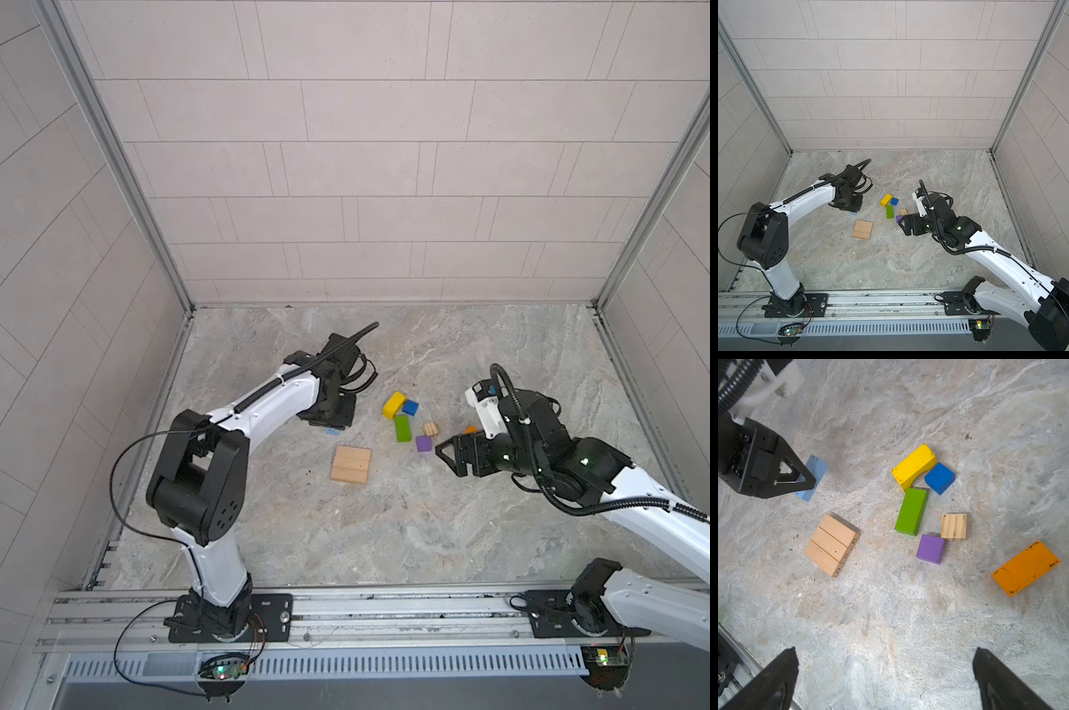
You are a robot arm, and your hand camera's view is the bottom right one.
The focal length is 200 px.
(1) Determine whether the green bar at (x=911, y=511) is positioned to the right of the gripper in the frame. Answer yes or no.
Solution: Yes
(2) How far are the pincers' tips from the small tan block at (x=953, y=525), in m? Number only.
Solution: 0.192
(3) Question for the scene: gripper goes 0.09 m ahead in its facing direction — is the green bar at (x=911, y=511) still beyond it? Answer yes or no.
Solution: Yes
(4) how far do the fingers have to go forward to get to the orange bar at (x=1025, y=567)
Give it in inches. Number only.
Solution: 4.5
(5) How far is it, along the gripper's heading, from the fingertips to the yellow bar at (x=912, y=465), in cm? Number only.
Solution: 23.0
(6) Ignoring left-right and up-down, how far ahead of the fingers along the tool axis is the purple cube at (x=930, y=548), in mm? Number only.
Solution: 162
